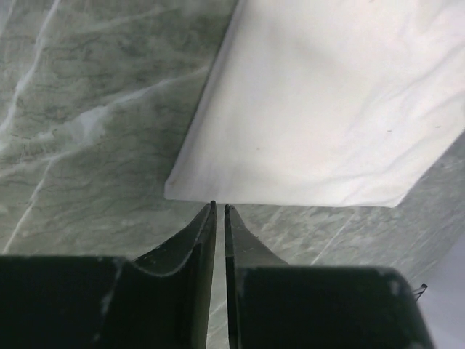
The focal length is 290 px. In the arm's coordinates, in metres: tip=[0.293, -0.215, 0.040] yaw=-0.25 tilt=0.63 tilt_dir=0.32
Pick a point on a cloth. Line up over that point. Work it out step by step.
Cloth: pixel (320, 109)
Going straight down, the gripper lands at: (196, 184)
Error right in the image ≈ 0.080 m
Error up in the image ≈ 0.036 m
Image right, in the arm's axes = (cos(yaw), sin(yaw)) = (cos(-0.25), sin(-0.25)) = (0.969, -0.247)
Image up, in the arm's axes = (-sin(yaw), cos(yaw)) = (0.247, 0.969)
Move = error right × image right + error up × image up = 0.080 × (0.969, -0.247) + 0.036 × (0.247, 0.969) = (0.086, 0.015) m
New position = tip + move = (0.293, -0.215) + (0.086, 0.015) = (0.379, -0.200) m
Length of the move = √(0.086² + 0.015²) = 0.087 m
Lined up before moving (within 0.02 m)? 0.087 ≥ 0.02, so no
